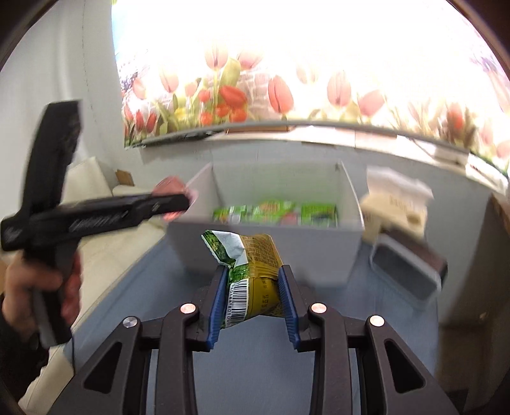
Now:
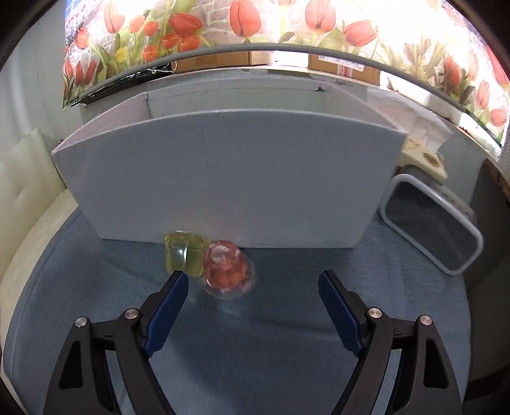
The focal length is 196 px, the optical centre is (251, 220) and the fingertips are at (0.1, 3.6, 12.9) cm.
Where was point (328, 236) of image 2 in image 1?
[326, 279]
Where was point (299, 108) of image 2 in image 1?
[321, 186]
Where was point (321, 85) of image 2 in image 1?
[337, 164]
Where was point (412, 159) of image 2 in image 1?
[395, 223]
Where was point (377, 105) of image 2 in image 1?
[372, 184]
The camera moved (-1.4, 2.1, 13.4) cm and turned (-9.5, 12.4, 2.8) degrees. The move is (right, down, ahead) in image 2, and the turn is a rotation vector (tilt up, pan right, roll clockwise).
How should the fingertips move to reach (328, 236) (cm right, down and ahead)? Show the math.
Same point in image 1: (326, 279)
Lens distortion: too large to triangulate
Estimated depth ~ 15.9 cm
Right of the camera ~ 6.6 cm
Down from the camera ~ 1.4 cm
From the fingertips = (right, down, depth) - fingertips = (6.6, 1.4, 15.9) - (0.1, 3.6, 12.9) = (6.5, -2.2, 3.0) cm
Between the fingers? no
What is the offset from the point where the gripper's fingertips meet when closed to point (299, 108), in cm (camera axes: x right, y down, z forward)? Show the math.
Same point in image 1: (321, 186)
Lens distortion: too large to triangulate
Estimated depth ~ 25.2 cm
Right of the camera ~ 7.1 cm
Down from the camera ~ -16.7 cm
From the fingertips = (right, down, depth) - fingertips = (7.1, -16.7, 25.2) - (0.1, 3.6, 12.9) = (7.0, -20.3, 12.3) cm
Between the fingers? no
